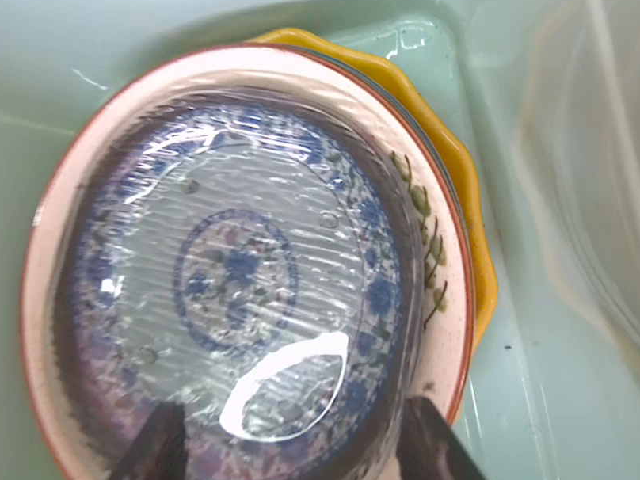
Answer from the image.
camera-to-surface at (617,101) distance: 10.5 cm
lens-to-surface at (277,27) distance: 24.5 cm
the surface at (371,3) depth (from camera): 23.6 cm
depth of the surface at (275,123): 21.3 cm
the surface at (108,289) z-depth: 23.3 cm
